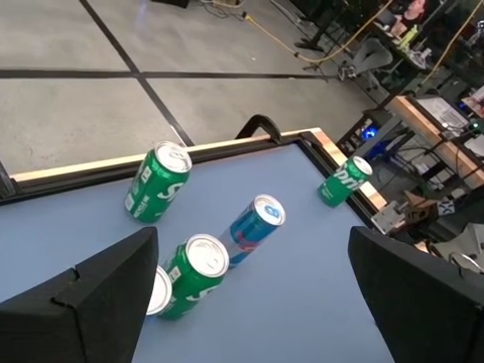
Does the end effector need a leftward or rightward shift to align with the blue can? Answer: right
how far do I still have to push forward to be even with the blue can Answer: 12 inches
